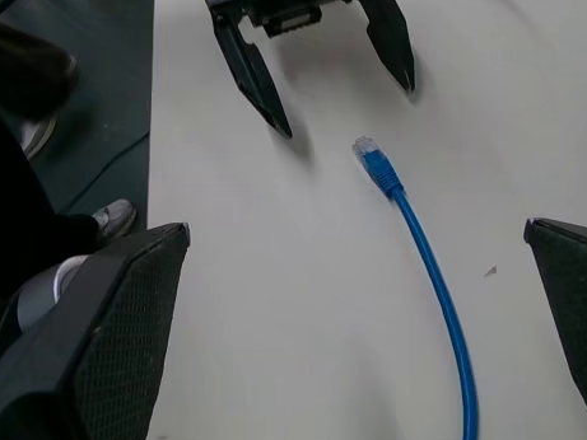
the surface at (x=374, y=143) z distance from camera (millimeters): 276
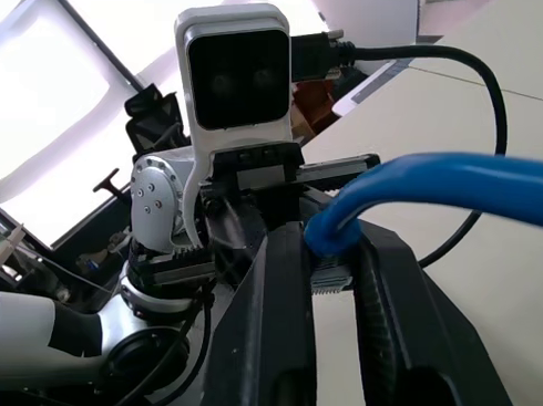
the surface at (x=310, y=68) z distance from camera (millimeters): 188
